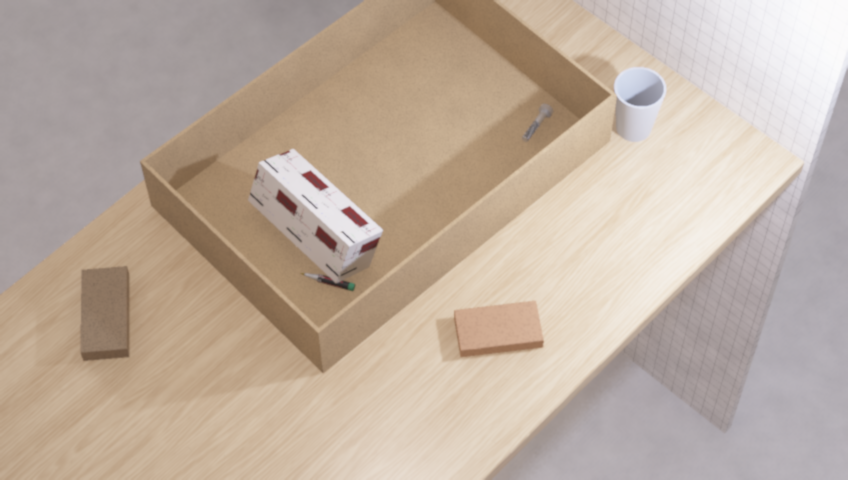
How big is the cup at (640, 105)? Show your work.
True size ≈ 11.5 cm
Opposite edges: (640, 67), (640, 140)
Size in the image = 140 − 67 = 73 px
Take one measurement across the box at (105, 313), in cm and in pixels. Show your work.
True size ≈ 7.0 cm
Opposite edges: (81, 313), (129, 313)
Size in the image = 129 − 81 = 48 px
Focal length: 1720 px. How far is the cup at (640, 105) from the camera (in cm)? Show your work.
Distance from the camera = focal length × true size / size in the image = 1720 × 11.5 / 73 = 271.0 cm
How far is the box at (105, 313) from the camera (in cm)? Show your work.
Distance from the camera = focal length × true size / size in the image = 1720 × 7.0 / 48 = 250.8 cm
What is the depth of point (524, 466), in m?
3.439
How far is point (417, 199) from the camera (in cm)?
264.5
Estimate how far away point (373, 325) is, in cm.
250.6
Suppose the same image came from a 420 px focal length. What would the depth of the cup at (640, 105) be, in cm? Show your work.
Distance from the camera = focal length × true size / size in the image = 420 × 11.5 / 73 = 66.2 cm
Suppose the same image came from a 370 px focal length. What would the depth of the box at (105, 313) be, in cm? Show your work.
Distance from the camera = focal length × true size / size in the image = 370 × 7.0 / 48 = 54.0 cm
